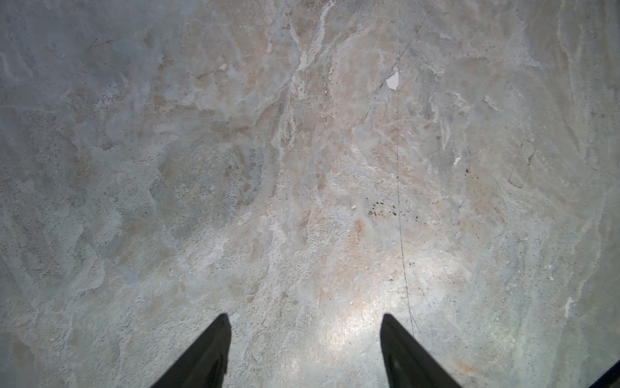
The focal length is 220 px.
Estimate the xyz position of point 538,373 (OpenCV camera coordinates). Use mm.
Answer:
(258, 183, 240)

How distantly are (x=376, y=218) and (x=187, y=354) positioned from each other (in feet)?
0.668

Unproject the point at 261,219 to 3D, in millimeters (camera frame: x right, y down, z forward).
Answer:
(-47, 22, 227)

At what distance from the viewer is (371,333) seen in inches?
9.06

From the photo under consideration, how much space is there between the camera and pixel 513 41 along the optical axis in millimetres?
256

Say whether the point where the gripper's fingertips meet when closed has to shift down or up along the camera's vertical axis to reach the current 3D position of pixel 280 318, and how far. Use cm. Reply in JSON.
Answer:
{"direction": "down", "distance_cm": 6.7}

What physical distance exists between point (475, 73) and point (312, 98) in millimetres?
193

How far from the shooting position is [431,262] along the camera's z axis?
0.780 ft

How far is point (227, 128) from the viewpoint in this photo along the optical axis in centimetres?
22.9

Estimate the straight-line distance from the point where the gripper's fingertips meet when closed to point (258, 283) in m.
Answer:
0.141

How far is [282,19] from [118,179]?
0.765 ft

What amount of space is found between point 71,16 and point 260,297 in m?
0.334

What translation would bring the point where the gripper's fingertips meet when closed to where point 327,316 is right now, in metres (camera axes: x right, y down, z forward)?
(0.022, 0.066, 0.132)

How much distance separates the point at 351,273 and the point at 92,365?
0.881 ft

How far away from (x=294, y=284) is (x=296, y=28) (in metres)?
0.258

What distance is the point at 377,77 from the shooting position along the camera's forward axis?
0.243m

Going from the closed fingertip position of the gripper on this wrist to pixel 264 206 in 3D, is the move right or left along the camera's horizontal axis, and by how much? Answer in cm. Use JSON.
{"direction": "left", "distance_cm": 4.4}

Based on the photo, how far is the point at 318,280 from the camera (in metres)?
0.228

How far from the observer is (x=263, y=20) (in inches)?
9.30

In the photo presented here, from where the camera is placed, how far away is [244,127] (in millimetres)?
230

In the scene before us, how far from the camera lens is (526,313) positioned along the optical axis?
0.796 ft

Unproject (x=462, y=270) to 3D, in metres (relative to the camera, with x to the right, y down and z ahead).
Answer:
(0.172, 0.076, 0.240)
